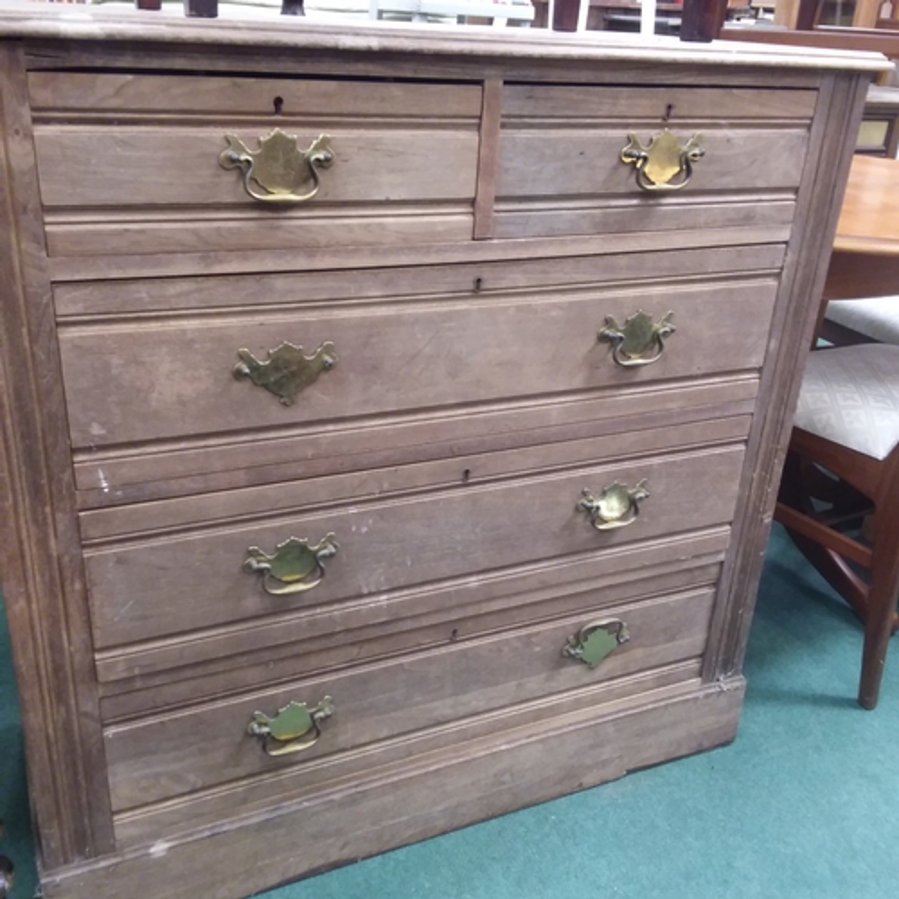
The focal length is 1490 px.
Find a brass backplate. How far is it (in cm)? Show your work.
Position in the image: (286, 369)
Opposite edges: (234, 374), (337, 362)
Apparent span = sqrt((337 - 234)^2 + (374 - 362)^2) = 104 px
Actual span: about 11.5 cm
Distance from the camera = focal length * actual span / apparent span = 1490 * 11.5 / 104 = 164.8 cm
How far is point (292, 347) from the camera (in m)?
1.65
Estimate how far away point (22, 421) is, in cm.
156.5
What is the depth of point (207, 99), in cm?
151.9
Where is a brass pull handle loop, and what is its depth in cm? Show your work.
Position in the image: (279, 166)
Opposite edges: (220, 162), (328, 168)
Apparent span = sqrt((328 - 220)^2 + (168 - 162)^2) = 108 px
Actual span: about 11.4 cm
Distance from the camera = focal length * actual span / apparent span = 1490 * 11.4 / 108 = 157.3 cm
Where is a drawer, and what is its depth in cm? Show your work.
Position in the image: (389, 356)
Opposite edges: (65, 389), (766, 319)
Apparent span = sqrt((766 - 65)^2 + (389 - 319)^2) = 704 px
Actual span: about 81.0 cm
Distance from the camera = focal length * actual span / apparent span = 1490 * 81.0 / 704 = 171.4 cm
